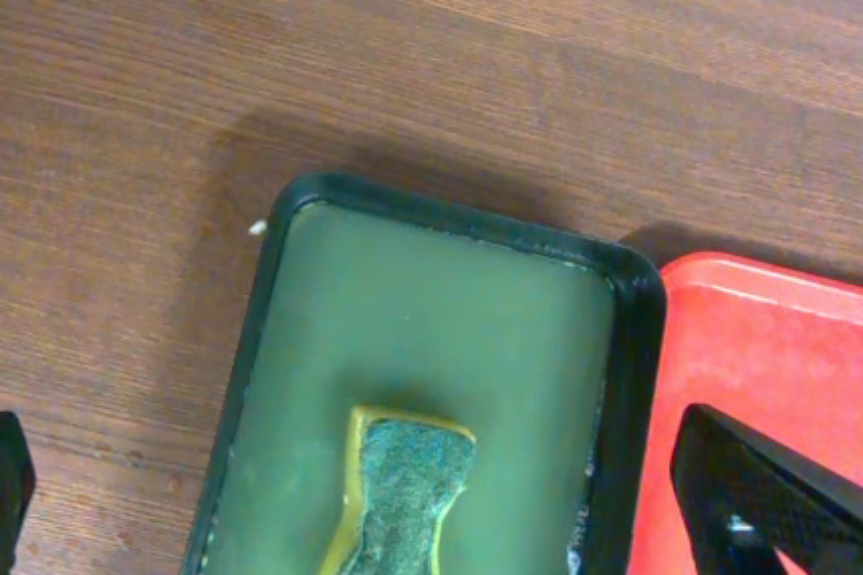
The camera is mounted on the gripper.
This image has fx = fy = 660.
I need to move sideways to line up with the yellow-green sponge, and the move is one inch right.
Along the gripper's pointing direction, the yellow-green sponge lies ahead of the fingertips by six inches.
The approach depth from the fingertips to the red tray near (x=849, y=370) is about eight inches.
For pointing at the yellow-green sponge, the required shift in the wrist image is down.
